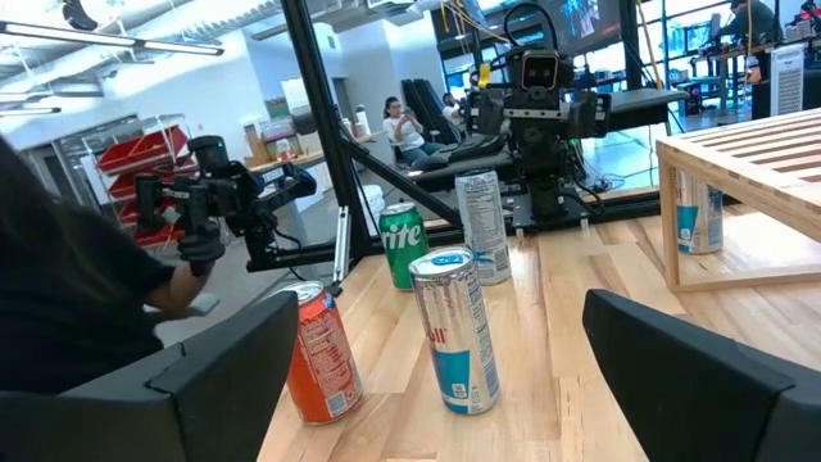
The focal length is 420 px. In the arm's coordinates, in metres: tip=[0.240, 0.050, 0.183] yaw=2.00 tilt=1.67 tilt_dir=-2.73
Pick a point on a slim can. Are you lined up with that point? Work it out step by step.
Slim can: pixel (443, 271)
Spot straight below the gripper: below the picture
Error right in the picture ≈ 0.000 m
Error up in the picture ≈ 0.196 m
Picture right, in the arm's axes = (cos(yaw), sin(yaw)) = (cos(2.00), sin(2.00)) = (-0.416, 0.909)
Picture up, in the arm's axes = (-sin(yaw), cos(yaw)) = (-0.909, -0.416)
Move = error right * picture right + error up * picture up = 0.000 * (-0.416, 0.909) + 0.196 * (-0.909, -0.416) = (-0.178, -0.082) m
Goal = tip + move = (0.240, 0.050) + (-0.178, -0.082) = (0.062, -0.032) m
Distance to move = sqrt((-0.178)^2 + (-0.082)^2) = 0.196 m
Lined up (within 0.02 m)? 0.196 >= 0.02, so no
